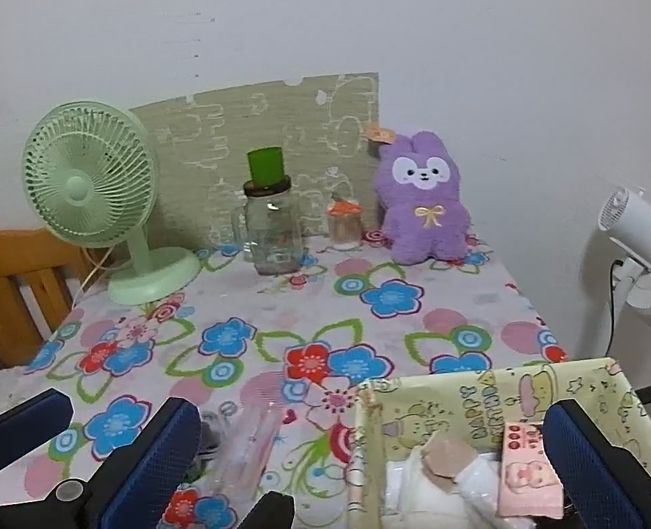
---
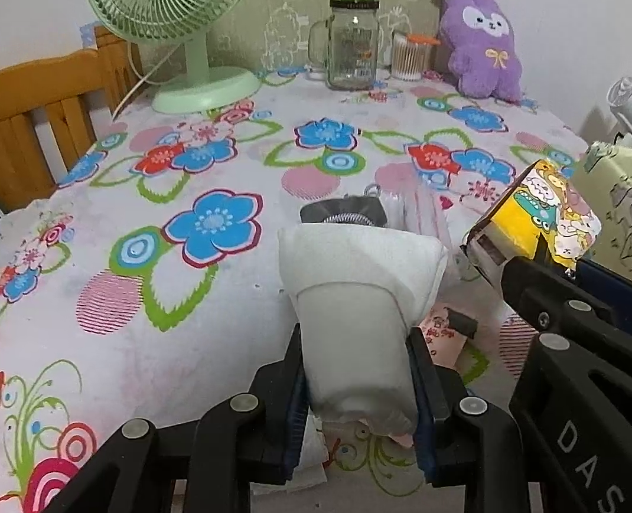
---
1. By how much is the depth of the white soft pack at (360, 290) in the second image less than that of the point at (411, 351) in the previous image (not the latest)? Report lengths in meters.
0.335m
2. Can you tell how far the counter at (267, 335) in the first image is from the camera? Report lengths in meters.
approximately 0.496m
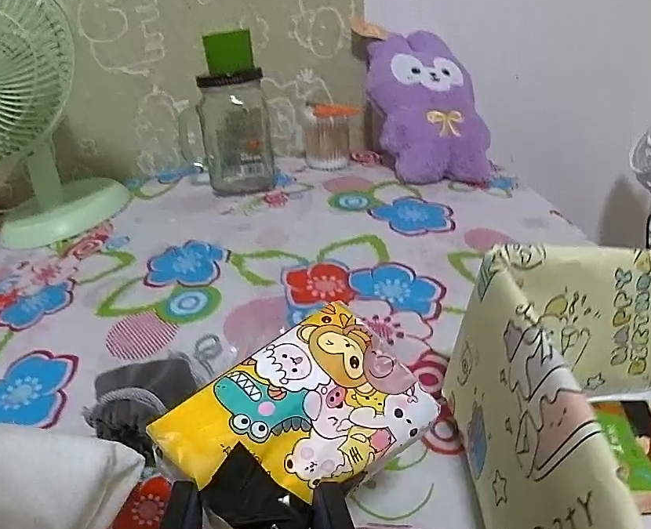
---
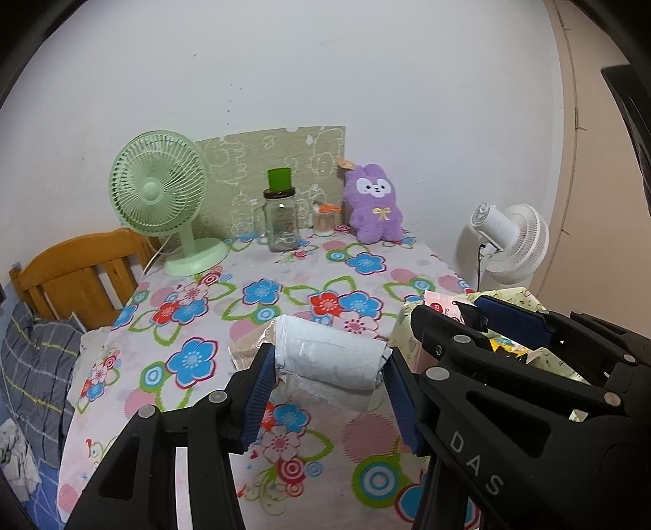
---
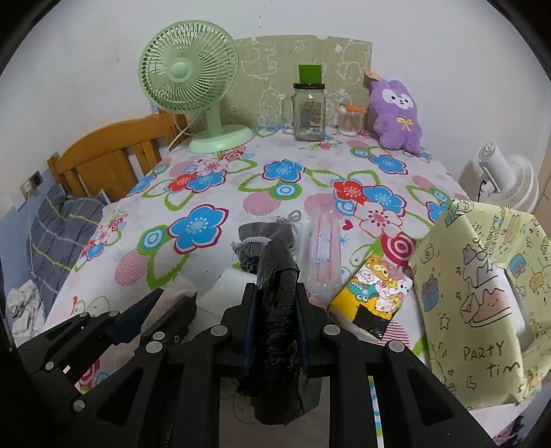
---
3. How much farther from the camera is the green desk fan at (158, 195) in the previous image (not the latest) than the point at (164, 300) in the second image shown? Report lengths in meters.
0.123m
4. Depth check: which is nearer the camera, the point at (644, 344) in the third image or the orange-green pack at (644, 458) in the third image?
the orange-green pack at (644, 458) in the third image
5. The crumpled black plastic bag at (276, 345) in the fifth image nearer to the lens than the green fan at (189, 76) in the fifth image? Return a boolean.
true
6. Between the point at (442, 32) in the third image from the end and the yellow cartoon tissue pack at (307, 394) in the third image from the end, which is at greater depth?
the point at (442, 32) in the third image from the end
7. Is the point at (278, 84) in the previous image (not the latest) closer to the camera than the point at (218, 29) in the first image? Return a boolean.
true
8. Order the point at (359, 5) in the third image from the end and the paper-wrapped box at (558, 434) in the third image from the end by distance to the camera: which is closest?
the paper-wrapped box at (558, 434) in the third image from the end
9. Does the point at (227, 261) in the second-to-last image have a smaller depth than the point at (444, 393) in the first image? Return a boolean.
false
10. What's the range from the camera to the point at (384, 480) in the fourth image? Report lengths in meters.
approximately 0.179m
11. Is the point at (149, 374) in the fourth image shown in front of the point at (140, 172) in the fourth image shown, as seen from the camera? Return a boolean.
true
